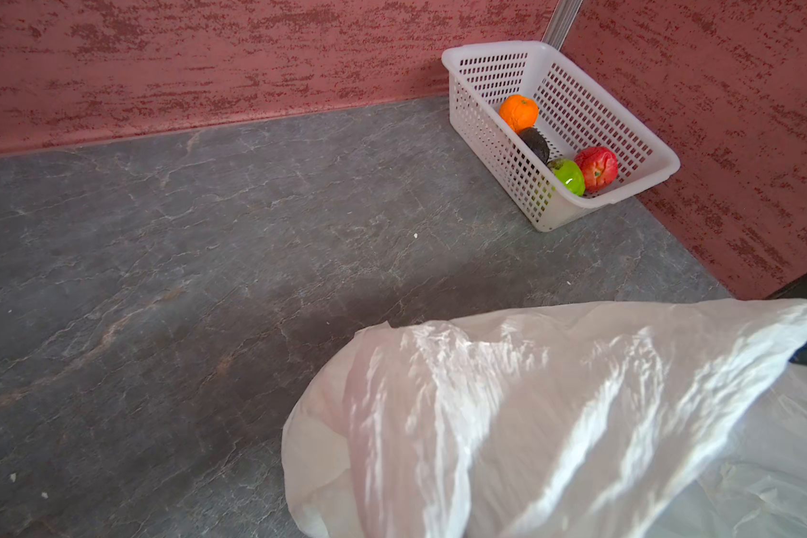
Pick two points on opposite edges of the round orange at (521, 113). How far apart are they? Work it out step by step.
True size ≈ 6.4 cm
Edges: (507, 99), (533, 125)
Size in pixels = √((533 − 507)² + (125 − 99)²) = 37 px
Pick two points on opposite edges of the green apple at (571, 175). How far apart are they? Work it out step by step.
True size ≈ 6.1 cm
Edges: (556, 159), (585, 190)
Size in pixels = √((585 − 556)² + (190 − 159)²) = 42 px
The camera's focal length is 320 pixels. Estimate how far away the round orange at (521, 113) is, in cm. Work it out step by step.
Depth = focal length × true size / size in pixels = 320 × 6.4 / 37 = 55.4 cm
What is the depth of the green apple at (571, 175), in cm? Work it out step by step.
Depth = focal length × true size / size in pixels = 320 × 6.1 / 42 = 46.5 cm
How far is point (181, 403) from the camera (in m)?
0.304
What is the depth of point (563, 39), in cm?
71.0
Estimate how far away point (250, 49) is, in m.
0.460
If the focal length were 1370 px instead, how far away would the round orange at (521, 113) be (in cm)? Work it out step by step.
Depth = focal length × true size / size in pixels = 1370 × 6.4 / 37 = 237.0 cm
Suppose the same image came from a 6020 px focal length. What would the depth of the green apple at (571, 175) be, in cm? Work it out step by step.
Depth = focal length × true size / size in pixels = 6020 × 6.1 / 42 = 874.3 cm
